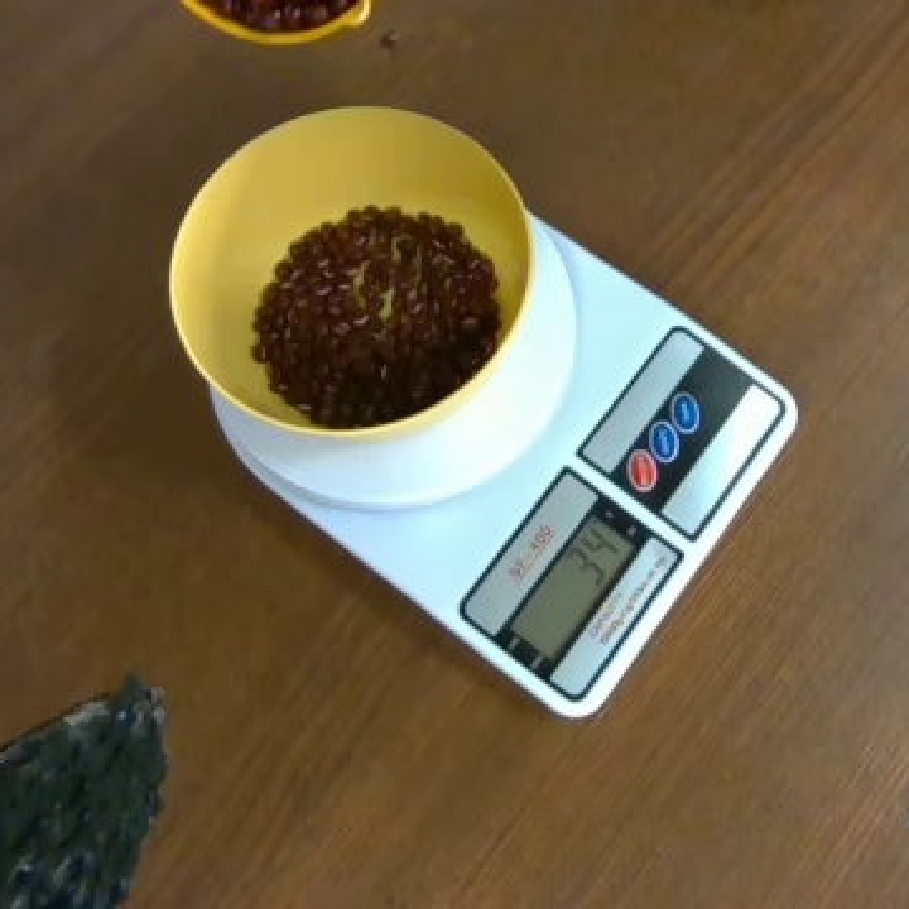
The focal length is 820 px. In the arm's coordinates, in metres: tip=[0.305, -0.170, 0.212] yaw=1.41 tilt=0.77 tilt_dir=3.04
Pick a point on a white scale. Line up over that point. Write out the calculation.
White scale: at (539, 516)
Spot straight below the gripper: (579, 726)
Gap right in the picture ≈ -0.015 m
Gap up in the picture ≈ 0.076 m
Picture right, in the arm's axes = (cos(yaw), sin(yaw)) = (cos(1.41), sin(1.41)) = (0.160, 0.987)
Picture up, in the arm's axes = (-sin(yaw), cos(yaw)) = (-0.987, 0.160)
Move = gap right * picture right + gap up * picture up = -0.015 * (0.160, 0.987) + 0.076 * (-0.987, 0.160) = (-0.077, -0.003) m
Goal = tip + move = (0.305, -0.170) + (-0.077, -0.003) = (0.228, -0.173) m
Length of the move = sqrt((-0.077)^2 + (-0.003)^2) = 0.077 m
Lined up already (within 0.02 m)? 0.077 >= 0.02, so no
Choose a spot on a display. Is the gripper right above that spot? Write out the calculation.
Display: at (594, 556)
Spot straight below the gripper: (579, 726)
Gap right in the picture ≈ 0.005 m
Gap up in the picture ≈ 0.061 m
Picture right, in the arm's axes = (cos(yaw), sin(yaw)) = (cos(1.41), sin(1.41)) = (0.160, 0.987)
Picture up, in the arm's axes = (-sin(yaw), cos(yaw)) = (-0.987, 0.160)
Move = gap right * picture right + gap up * picture up = 0.005 * (0.160, 0.987) + 0.061 * (-0.987, 0.160) = (-0.059, 0.015) m
Goal = tip + move = (0.305, -0.170) + (-0.059, 0.015) = (0.246, -0.155) m
Length of the move = sqrt((-0.059)^2 + 0.015^2) = 0.061 m
Lined up (within 0.02 m)? 0.061 >= 0.02, so no
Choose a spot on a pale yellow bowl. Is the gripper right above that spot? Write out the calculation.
Pale yellow bowl: at (347, 160)
Spot straight below the gripper: (579, 726)
Gap right in the picture ≈ -0.084 m
Gap up in the picture ≈ 0.196 m
Picture right, in the arm's axes = (cos(yaw), sin(yaw)) = (cos(1.41), sin(1.41)) = (0.160, 0.987)
Picture up, in the arm's axes = (-sin(yaw), cos(yaw)) = (-0.987, 0.160)
Move = gap right * picture right + gap up * picture up = -0.084 * (0.160, 0.987) + 0.196 * (-0.987, 0.160) = (-0.207, -0.052) m
Goal = tip + move = (0.305, -0.170) + (-0.207, -0.052) = (0.098, -0.222) m
Length of the move = sqrt((-0.207)^2 + (-0.052)^2) = 0.213 m
Lined up (within 0.02 m)? 0.213 >= 0.02, so no
